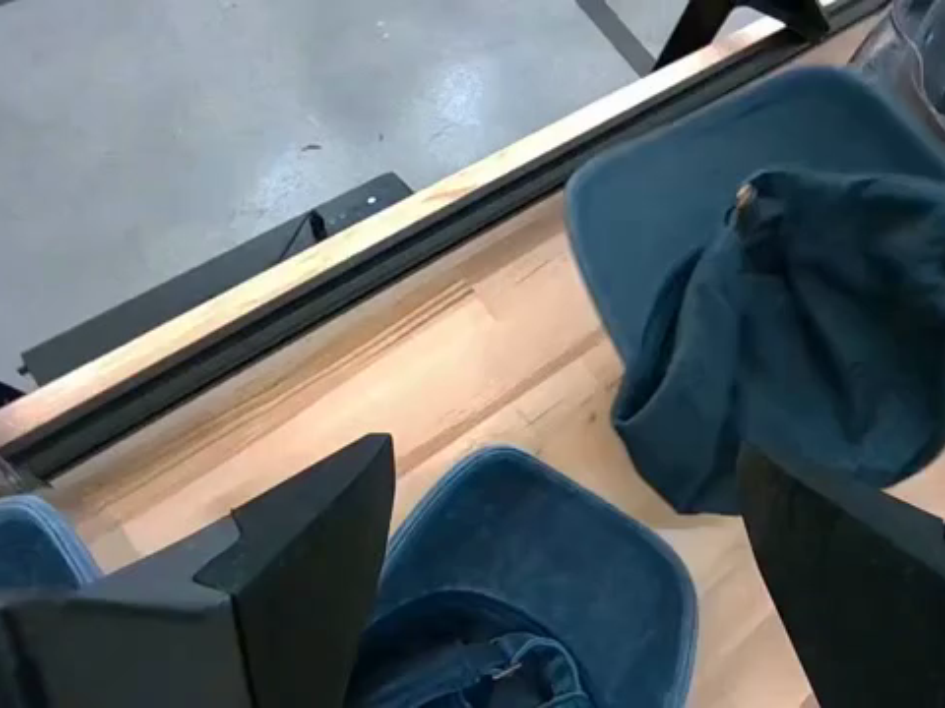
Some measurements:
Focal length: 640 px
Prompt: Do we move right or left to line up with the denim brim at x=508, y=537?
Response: Left

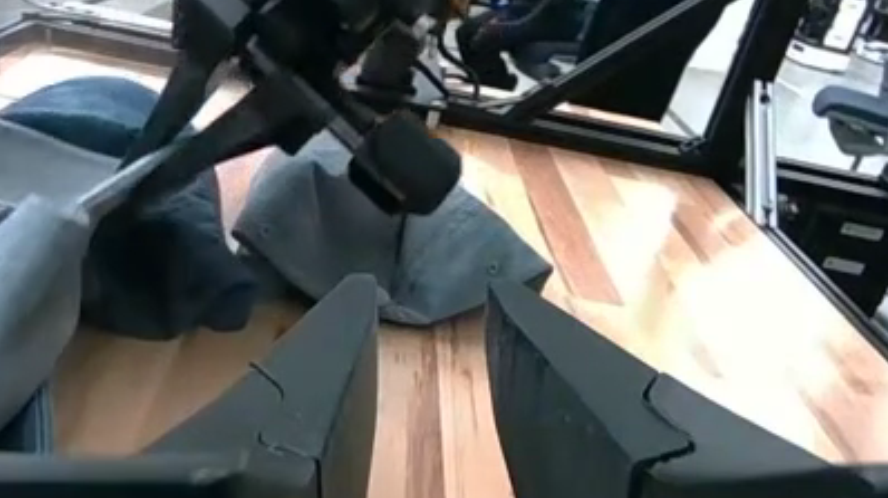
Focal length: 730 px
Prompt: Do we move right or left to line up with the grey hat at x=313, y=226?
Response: Left

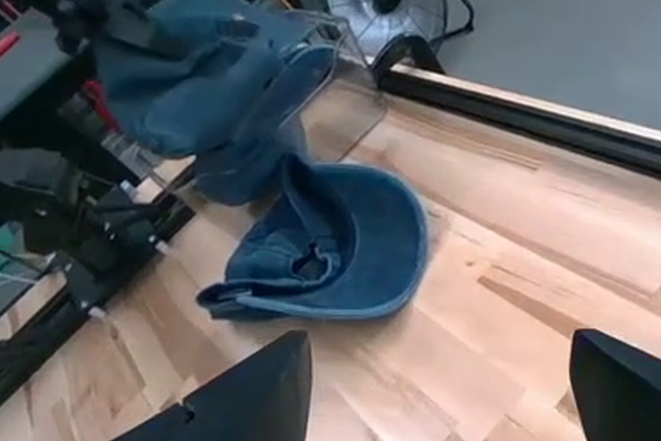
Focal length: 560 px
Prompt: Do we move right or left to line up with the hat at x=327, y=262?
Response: Left

